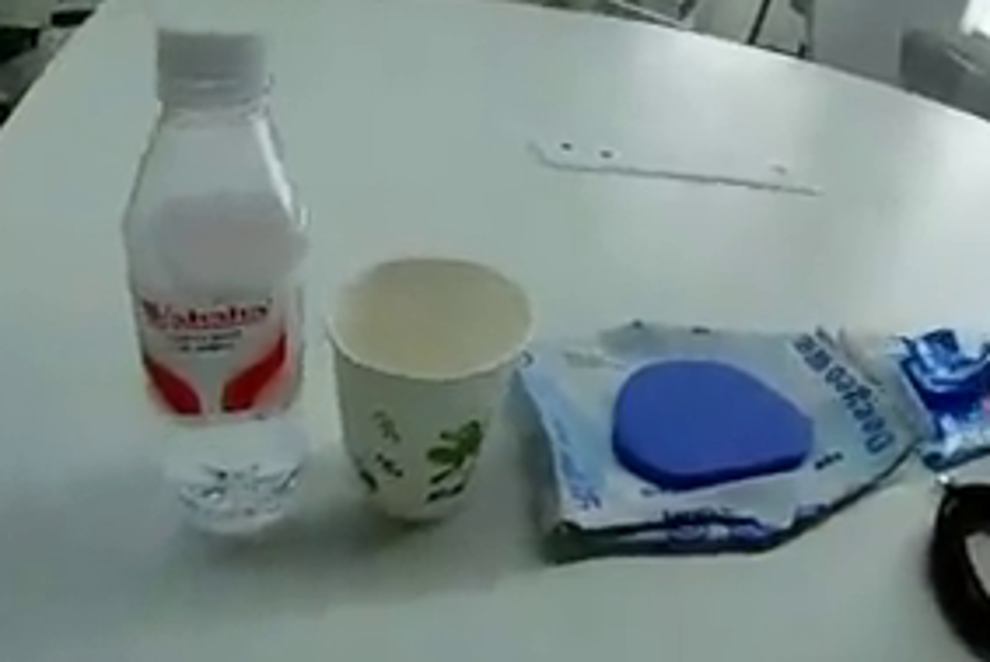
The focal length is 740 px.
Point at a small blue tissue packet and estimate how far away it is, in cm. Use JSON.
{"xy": [960, 383], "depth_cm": 42.1}
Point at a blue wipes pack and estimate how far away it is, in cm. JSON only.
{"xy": [708, 429], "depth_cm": 34.4}
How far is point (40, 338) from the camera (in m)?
0.297
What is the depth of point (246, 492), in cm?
24.0
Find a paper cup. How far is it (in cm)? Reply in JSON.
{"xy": [428, 383], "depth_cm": 22.1}
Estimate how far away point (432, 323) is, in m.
0.269
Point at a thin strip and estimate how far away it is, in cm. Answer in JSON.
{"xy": [655, 166], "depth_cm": 60.1}
